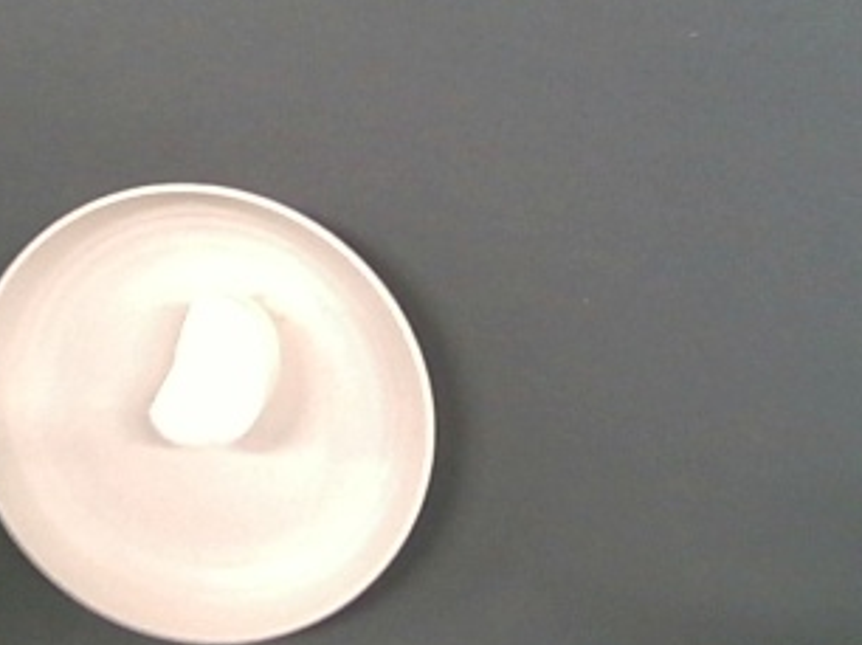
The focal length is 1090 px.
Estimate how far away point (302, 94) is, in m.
0.44
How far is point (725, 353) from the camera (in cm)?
43.4
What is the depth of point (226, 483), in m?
0.47
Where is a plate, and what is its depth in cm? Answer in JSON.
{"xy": [235, 545], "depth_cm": 47.7}
